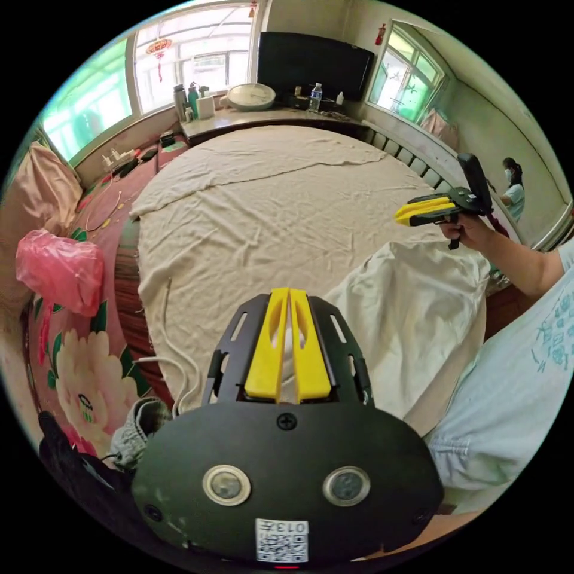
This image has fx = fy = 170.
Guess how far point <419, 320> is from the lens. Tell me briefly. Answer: Looking through the camera, point <419, 320> is about 28.3 cm away.
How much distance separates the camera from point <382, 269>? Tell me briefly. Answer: The estimated depth of point <382, 269> from the camera is 28.7 cm.
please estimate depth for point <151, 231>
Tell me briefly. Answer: Relative to the camera, point <151, 231> sits at a depth of 31.4 cm.
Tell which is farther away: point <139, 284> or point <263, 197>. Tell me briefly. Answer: Of point <139, 284> and point <263, 197>, the one sitting further away is point <263, 197>.
